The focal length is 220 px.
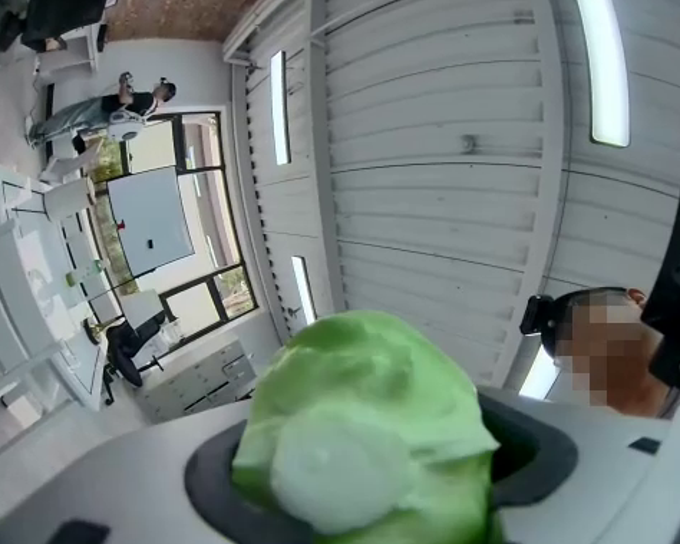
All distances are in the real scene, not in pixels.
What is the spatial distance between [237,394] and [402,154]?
4389 millimetres

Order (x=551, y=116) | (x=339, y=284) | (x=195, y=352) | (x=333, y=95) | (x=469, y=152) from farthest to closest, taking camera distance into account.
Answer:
(x=195, y=352) → (x=339, y=284) → (x=333, y=95) → (x=469, y=152) → (x=551, y=116)

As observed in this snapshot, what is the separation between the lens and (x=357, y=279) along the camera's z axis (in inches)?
98.56

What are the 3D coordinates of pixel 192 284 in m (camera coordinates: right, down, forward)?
(-2.489, 0.185, 3.432)

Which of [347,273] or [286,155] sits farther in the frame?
[347,273]

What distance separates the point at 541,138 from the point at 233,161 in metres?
3.981

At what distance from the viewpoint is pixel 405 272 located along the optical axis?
201.0 cm

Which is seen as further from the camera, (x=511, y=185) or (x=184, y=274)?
(x=184, y=274)

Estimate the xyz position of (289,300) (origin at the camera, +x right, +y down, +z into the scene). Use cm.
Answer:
(-95.7, 52.7, 406.0)

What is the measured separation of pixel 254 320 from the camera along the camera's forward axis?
4.135 m

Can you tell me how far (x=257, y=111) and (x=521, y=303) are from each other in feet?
13.441

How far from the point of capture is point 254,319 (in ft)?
13.545

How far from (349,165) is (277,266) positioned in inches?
92.82

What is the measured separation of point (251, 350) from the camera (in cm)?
416.7

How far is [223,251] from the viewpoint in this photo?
3.834 metres

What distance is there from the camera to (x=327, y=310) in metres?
3.194

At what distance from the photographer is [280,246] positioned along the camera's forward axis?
3551 mm

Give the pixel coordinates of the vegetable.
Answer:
(367, 451)
